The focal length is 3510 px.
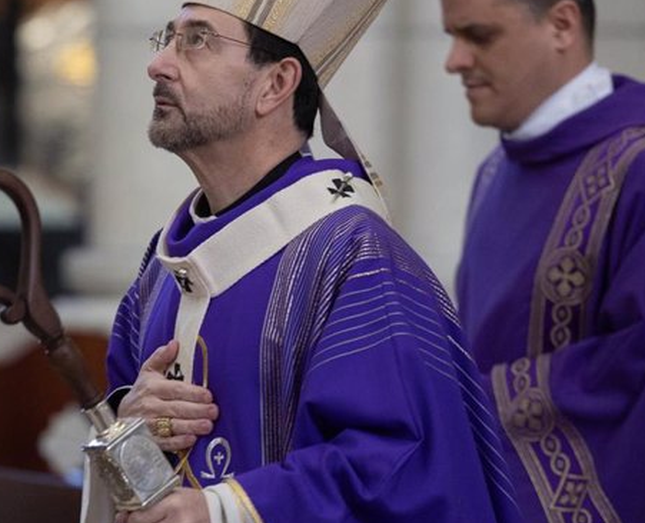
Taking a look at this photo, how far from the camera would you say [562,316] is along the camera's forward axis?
23.5 ft

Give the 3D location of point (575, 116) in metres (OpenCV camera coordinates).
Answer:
(0.54, -0.31, 7.44)

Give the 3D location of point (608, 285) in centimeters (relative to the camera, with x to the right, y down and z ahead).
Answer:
(57, 5, 703)

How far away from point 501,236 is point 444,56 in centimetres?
339

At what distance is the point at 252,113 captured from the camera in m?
5.50

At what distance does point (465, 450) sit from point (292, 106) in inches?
30.7

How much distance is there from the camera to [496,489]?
17.5 ft

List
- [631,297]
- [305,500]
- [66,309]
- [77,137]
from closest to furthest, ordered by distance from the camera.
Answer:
[305,500] < [631,297] < [66,309] < [77,137]

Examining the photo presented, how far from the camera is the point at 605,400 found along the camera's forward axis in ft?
22.2

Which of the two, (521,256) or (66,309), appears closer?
(521,256)

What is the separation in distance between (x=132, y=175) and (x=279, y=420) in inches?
250

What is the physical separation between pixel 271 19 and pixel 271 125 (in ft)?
0.56

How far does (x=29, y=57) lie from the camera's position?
23477 millimetres

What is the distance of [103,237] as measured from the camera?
11.7 metres

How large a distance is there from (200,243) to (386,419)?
65 cm

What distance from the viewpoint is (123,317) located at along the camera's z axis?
6.13 m

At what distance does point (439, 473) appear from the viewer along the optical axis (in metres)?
4.99

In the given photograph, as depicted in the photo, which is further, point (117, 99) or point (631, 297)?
point (117, 99)

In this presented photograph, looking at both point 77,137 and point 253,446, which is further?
point 77,137

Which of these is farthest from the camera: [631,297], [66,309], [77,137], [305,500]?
[77,137]

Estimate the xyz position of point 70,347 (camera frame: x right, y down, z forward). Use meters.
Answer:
(-0.36, 0.12, 5.04)

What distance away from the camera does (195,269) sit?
545 cm

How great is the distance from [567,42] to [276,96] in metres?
2.04
